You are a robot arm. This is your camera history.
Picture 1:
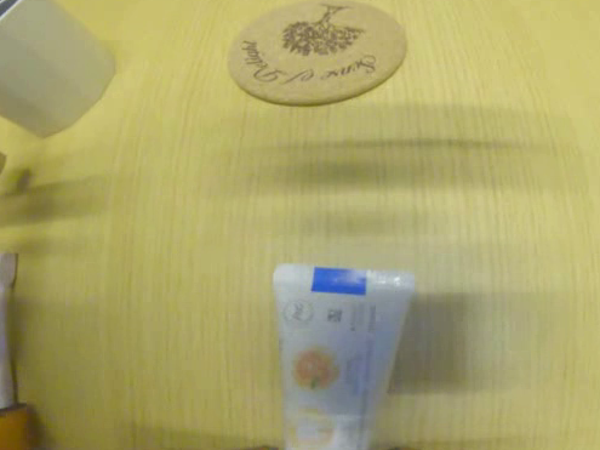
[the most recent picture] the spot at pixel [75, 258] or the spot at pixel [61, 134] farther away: spot at pixel [61, 134]
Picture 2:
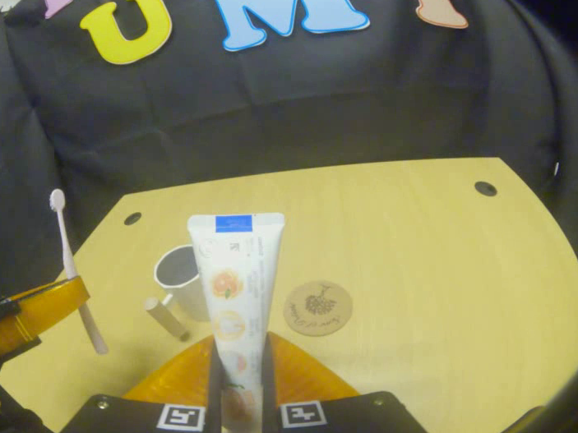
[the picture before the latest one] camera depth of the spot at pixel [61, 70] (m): 0.157
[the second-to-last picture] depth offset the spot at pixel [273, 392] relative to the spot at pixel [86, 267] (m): -0.032
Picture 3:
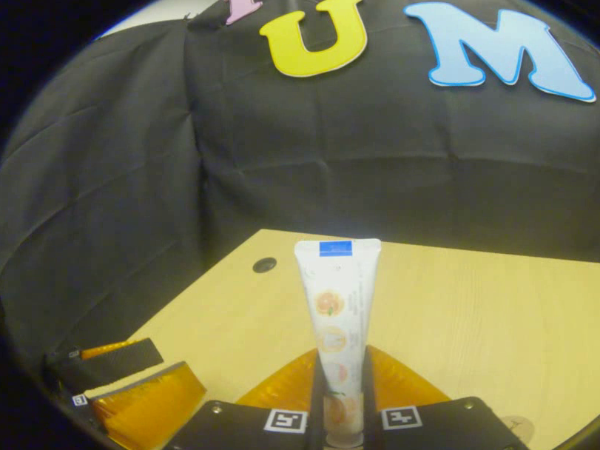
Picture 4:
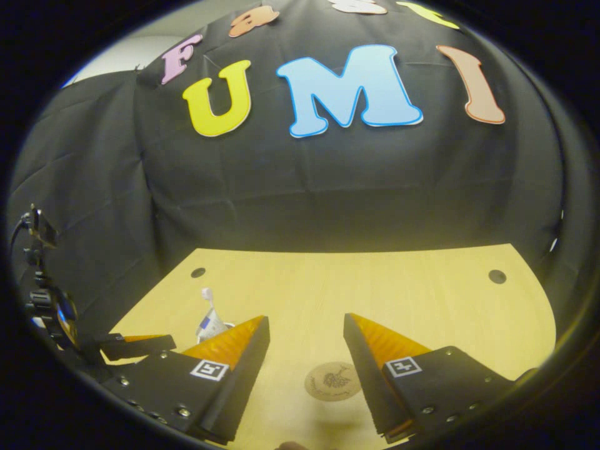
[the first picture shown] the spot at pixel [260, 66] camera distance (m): 0.170
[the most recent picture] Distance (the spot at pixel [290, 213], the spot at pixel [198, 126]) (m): 0.492
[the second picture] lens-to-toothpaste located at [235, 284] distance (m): 0.093
